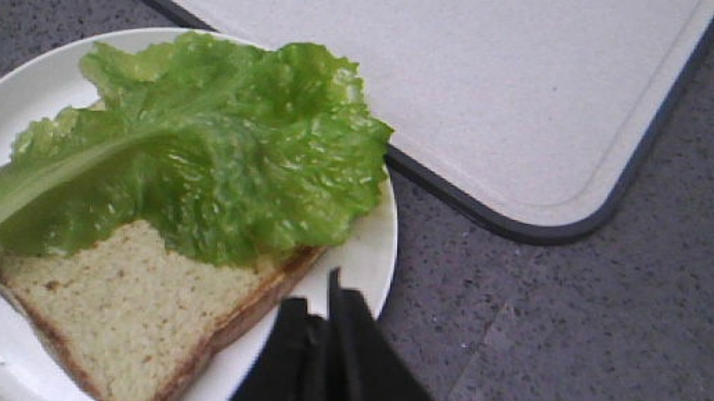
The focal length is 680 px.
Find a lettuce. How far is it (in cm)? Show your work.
Pixel: (246, 150)
Opposite edges: (12, 151), (387, 144)
Apparent size = √((387 - 12)² + (151 - 144)²) = 375 px
Actual size ≈ 13.9 cm
Distance from the camera = focal length · actual size / apparent size = 680 · 13.9 / 375 = 25.2 cm
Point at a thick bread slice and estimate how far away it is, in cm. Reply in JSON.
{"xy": [129, 314], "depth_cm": 23.5}
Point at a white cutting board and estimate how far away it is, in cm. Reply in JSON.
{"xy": [523, 18], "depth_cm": 35.7}
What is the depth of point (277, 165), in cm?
25.1
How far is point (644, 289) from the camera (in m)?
0.288
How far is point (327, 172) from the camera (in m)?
0.253
